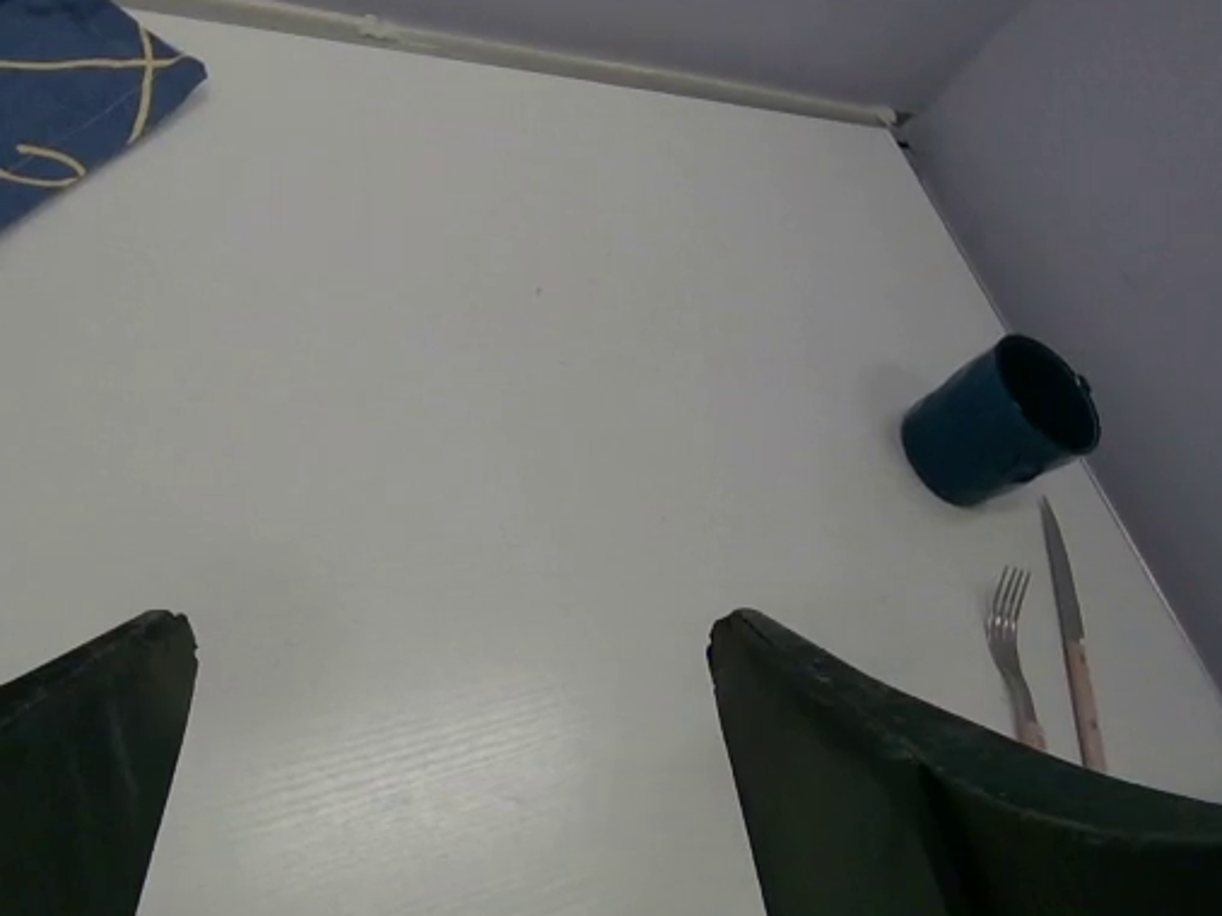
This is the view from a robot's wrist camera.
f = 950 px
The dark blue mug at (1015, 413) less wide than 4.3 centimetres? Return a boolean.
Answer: False
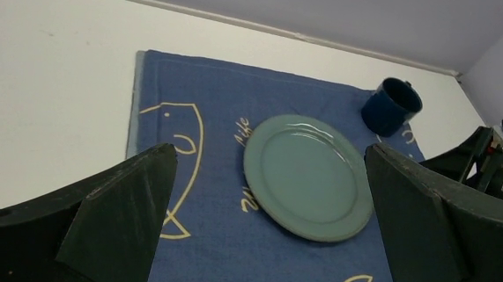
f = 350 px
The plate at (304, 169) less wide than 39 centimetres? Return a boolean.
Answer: True
